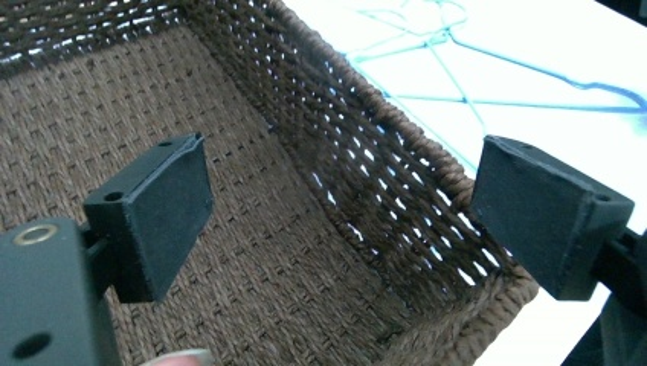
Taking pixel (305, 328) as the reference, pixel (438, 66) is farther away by 6.4 inches.
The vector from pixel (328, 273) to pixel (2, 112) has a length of 11.3 inches.
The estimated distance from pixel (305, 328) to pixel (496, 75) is 13.3 inches.
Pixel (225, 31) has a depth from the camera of 10.6 inches.
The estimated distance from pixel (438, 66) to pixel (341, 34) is 4.5 inches.
